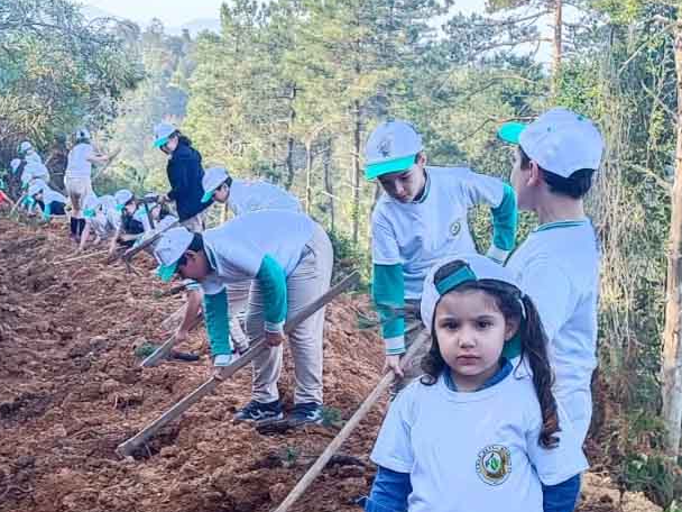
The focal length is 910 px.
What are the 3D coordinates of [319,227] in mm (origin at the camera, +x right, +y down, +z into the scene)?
(-140, -180, 5803)

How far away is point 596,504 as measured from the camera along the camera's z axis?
5635 millimetres

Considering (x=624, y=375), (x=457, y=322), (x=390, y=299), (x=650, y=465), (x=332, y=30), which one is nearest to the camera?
(x=457, y=322)

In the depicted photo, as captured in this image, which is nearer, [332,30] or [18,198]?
[18,198]

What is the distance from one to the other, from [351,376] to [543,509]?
224 inches

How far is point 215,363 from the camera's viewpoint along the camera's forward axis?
558cm

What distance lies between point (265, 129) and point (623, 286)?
2690 centimetres

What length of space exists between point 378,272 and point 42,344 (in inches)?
217

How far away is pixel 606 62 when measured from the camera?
58.1 feet

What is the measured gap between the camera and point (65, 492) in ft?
17.4

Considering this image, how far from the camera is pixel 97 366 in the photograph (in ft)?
25.6

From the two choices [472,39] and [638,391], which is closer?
[638,391]

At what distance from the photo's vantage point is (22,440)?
250 inches

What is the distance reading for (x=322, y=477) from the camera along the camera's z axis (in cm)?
490

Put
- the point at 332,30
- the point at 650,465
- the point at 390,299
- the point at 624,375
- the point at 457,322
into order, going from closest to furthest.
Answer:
the point at 457,322, the point at 390,299, the point at 650,465, the point at 624,375, the point at 332,30

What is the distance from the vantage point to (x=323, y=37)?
1404 inches

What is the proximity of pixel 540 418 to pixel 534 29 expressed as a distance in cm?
3142

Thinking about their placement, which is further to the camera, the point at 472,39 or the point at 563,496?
the point at 472,39

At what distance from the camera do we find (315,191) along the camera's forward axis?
4012 centimetres

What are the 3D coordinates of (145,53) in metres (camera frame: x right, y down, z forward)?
(-15.90, -16.42, 74.22)

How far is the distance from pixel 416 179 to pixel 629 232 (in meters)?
14.3

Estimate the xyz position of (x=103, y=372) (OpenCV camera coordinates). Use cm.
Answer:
(-201, 98, 763)

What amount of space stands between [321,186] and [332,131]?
9.32 meters
